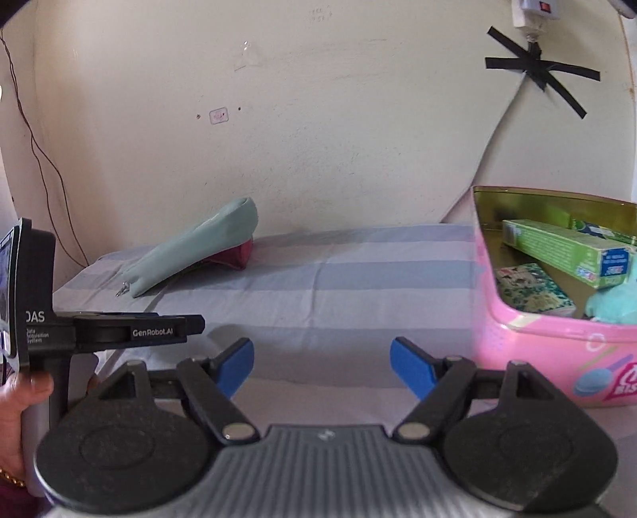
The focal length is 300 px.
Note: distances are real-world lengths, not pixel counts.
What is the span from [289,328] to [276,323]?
1.5 centimetres

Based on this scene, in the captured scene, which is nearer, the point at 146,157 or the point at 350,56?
the point at 350,56

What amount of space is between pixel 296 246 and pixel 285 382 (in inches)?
8.80

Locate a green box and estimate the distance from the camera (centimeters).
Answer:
[565, 251], 20.8 centimeters

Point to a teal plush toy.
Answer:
(613, 303)

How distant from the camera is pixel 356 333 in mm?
219

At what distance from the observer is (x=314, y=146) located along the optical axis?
38.2 centimetres

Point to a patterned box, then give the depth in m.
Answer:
[534,291], 0.205 m

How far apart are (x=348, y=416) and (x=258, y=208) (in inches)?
13.93

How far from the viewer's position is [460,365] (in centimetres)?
8.7

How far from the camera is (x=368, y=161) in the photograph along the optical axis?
1.258ft

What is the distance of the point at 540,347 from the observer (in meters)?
0.117

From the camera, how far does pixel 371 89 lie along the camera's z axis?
0.335m

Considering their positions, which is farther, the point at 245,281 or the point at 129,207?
the point at 129,207

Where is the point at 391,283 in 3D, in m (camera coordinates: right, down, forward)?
(0.058, 0.007, 0.263)

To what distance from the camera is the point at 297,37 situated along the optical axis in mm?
309

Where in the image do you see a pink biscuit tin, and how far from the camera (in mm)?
(557, 339), 106 mm

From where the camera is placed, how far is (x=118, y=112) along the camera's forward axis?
0.384m

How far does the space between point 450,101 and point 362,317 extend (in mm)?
313

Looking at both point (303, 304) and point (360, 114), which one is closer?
point (303, 304)

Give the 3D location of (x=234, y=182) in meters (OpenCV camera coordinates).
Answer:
(-0.139, -0.140, 0.421)
